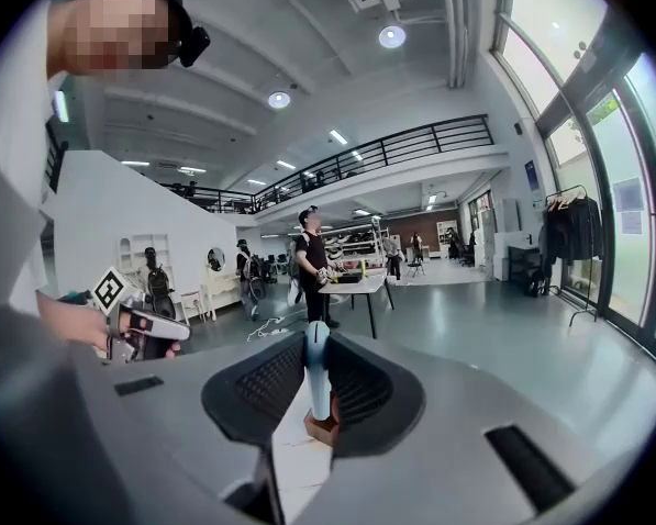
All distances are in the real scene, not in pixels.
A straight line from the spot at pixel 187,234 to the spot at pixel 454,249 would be 8.2 m long.
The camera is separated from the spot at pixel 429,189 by 4.3 m.
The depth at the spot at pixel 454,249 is 5.5 m.
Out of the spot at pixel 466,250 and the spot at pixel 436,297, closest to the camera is the spot at pixel 436,297.
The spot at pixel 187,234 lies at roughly 2.8 m from the camera.
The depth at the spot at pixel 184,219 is 2.8 m.
